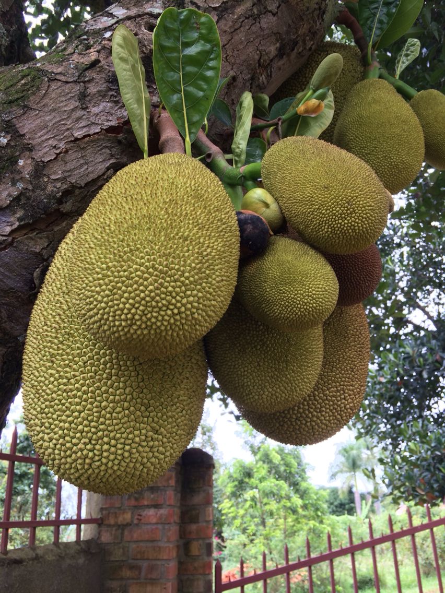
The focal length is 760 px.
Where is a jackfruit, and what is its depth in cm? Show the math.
Position in the image: (103, 398)
Edges: (34, 305), (160, 474)
Apparent size = √((160 - 34)² + (474 - 305)²) = 211 px
True size ≈ 23.3 cm
Depth = focal length × true size / apparent size = 760 × 23.3 / 211 = 83.9 cm
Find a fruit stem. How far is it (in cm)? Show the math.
Position in the image: (398, 85)
Edges: (379, 71), (414, 96)
Apparent size = √((414 - 379)² + (96 - 71)²) = 43 px
True size ≈ 7.0 cm
Depth = focal length × true size / apparent size = 760 × 7.0 / 43 = 123.7 cm
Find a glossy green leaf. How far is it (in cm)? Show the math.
Position in the image: (186, 67)
Edges: (185, 9), (190, 153)
Apparent size = √((190 - 185)² + (153 - 9)²) = 144 px
True size ≈ 18.3 cm
Depth = focal length × true size / apparent size = 760 × 18.3 / 144 = 96.6 cm
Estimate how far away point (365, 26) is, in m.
1.222
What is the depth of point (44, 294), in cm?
88.5
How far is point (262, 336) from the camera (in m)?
0.937
